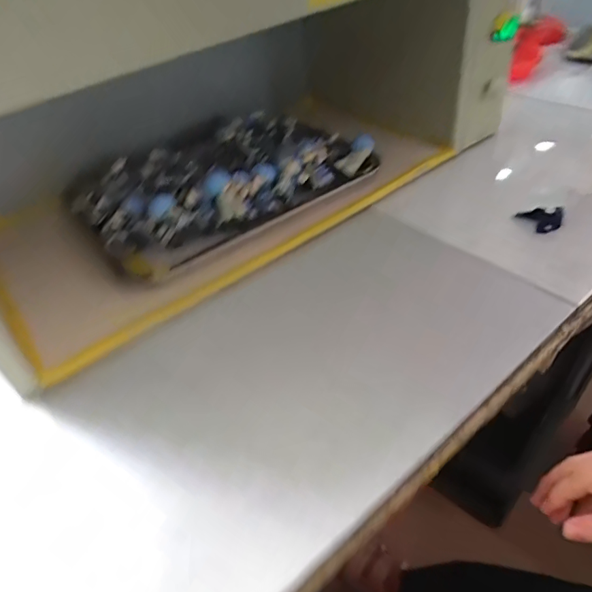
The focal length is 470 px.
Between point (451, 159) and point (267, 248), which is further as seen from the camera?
point (451, 159)

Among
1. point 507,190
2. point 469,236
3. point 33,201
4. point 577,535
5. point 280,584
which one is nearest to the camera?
point 280,584

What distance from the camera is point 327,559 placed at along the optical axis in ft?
0.950

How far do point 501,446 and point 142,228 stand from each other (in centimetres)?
53.1

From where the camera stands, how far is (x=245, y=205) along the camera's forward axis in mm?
530

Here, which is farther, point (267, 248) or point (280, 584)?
point (267, 248)

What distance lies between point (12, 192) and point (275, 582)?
24.11 inches

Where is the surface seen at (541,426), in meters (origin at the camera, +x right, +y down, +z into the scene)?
(0.323, 0.171, 0.619)

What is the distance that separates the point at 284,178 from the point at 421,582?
664 millimetres

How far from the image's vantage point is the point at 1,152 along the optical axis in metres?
0.630

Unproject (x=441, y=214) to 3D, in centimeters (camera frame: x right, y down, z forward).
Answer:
(16.4, -9.2, 53.3)

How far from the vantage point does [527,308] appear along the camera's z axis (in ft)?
1.458

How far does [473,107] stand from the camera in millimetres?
631

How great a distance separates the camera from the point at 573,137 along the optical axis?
2.666 feet

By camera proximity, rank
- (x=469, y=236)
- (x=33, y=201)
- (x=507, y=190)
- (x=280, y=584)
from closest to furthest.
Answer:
1. (x=280, y=584)
2. (x=469, y=236)
3. (x=507, y=190)
4. (x=33, y=201)

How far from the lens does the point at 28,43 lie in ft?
1.883

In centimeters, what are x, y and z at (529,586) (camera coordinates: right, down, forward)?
(28.4, 35.4, 57.3)

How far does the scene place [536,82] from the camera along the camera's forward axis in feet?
2.841

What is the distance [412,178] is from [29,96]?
19.75 inches

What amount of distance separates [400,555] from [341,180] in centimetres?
75.6

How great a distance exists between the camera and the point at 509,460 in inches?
24.69

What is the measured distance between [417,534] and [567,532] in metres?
0.650

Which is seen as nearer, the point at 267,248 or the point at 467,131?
the point at 267,248
